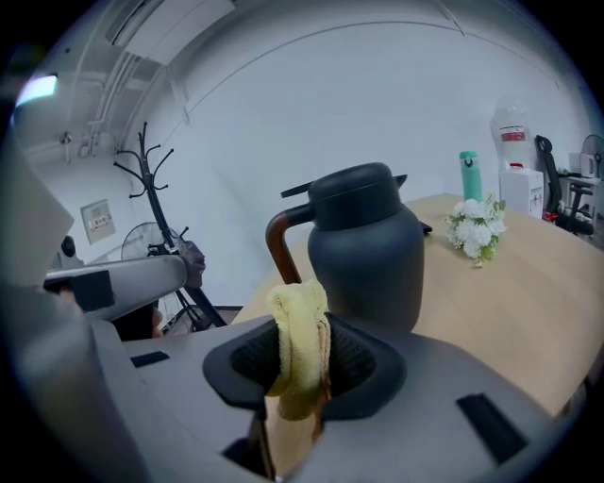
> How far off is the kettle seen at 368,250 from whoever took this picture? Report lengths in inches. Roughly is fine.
Approximately 4 inches.
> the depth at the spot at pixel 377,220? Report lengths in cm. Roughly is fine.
Looks like 11 centimeters.
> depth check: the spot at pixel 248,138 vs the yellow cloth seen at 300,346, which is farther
The spot at pixel 248,138 is the more distant one.
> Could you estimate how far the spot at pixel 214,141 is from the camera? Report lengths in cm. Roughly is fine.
About 94 centimeters.
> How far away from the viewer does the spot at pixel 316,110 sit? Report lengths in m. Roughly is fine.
I'd say 0.74 meters.
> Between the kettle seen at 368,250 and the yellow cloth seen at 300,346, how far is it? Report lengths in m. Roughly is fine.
It's about 0.09 meters.
